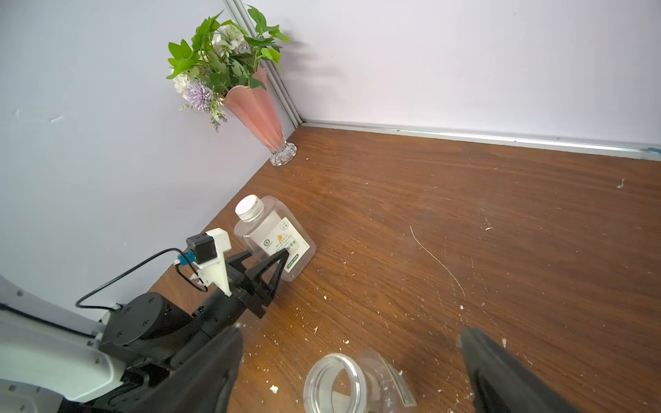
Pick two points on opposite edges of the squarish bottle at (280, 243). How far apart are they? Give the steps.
Actual size ≈ 16.3 cm
Edges: (242, 199), (302, 268)
Size in pixels = √((302 − 242)² + (268 − 199)²) = 91 px
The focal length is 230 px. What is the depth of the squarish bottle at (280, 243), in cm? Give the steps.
Depth = focal length × actual size / size in pixels = 230 × 16.3 / 91 = 41.2 cm
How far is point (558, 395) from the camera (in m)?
0.063
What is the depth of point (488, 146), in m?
0.497
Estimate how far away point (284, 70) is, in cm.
71.7
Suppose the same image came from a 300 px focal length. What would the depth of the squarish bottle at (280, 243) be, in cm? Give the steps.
Depth = focal length × actual size / size in pixels = 300 × 16.3 / 91 = 53.7 cm
